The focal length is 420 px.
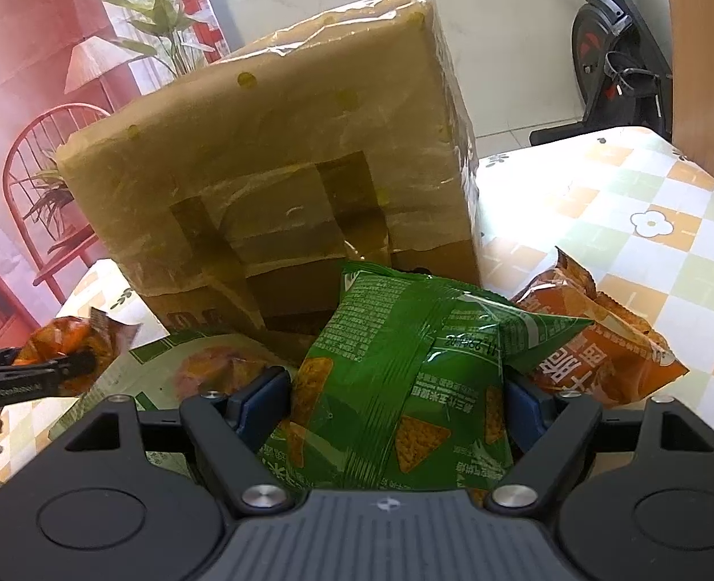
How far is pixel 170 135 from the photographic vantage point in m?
0.21

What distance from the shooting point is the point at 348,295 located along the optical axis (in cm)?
14.7

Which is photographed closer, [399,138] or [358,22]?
[358,22]

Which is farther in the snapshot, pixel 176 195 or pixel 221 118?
pixel 176 195

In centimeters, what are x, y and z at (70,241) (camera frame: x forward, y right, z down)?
(91.1, -74.0, -11.3)

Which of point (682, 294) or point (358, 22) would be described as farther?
point (682, 294)

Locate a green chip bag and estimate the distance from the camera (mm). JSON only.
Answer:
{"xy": [409, 347], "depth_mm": 123}

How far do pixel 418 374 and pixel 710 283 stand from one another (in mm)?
266

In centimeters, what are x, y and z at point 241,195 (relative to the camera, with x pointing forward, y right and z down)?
(23.7, -6.8, -5.4)

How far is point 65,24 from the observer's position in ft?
2.44

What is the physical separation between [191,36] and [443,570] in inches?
55.50

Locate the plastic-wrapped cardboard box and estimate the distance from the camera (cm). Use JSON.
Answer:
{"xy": [289, 146], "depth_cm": 21.0}

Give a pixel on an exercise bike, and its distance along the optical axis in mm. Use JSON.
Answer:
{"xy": [615, 43], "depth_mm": 840}

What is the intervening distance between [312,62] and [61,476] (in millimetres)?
184

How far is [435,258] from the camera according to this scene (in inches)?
9.81

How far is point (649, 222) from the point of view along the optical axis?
0.30 meters

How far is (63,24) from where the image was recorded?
73.8 cm

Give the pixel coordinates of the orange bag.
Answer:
(64, 338)

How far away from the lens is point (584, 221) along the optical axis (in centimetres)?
32.8

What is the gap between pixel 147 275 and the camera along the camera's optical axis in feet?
1.00

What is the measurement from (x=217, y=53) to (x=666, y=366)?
4.635ft
